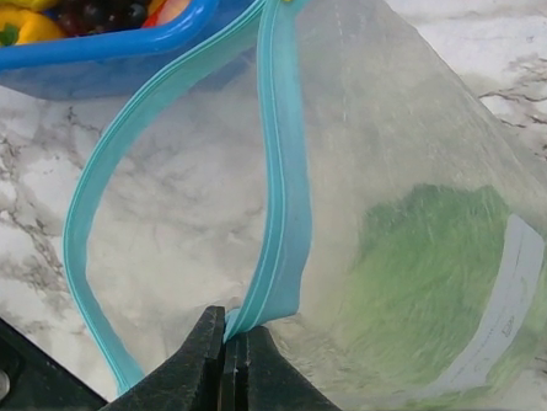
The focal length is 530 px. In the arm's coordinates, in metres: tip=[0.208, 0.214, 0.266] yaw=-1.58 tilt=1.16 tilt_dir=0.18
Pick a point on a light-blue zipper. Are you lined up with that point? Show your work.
Light-blue zipper: at (285, 174)
Spot straight below the gripper: (392, 356)
Gap right in the image ≈ 0.023 m, ignoring height (the point only appears left of the landing spot because of the viewpoint)
Gap up in the image ≈ 0.032 m
Image right, in the arm's axes = (cos(yaw), sin(yaw)) = (cos(-1.58), sin(-1.58)) = (-0.009, -1.000)
Image up, in the arm's axes = (-sin(yaw), cos(yaw)) = (1.000, -0.009)
Move = gap right × image right + gap up × image up = 0.023 × (-0.009, -1.000) + 0.032 × (1.000, -0.009) = (0.032, -0.023) m
Target = tip + move = (0.208, 0.214) + (0.032, -0.023) = (0.240, 0.191) m
Length of the move = √(0.032² + (-0.023)²) = 0.039 m
Lined up (within 0.02 m)? 0.039 ≥ 0.02, so no
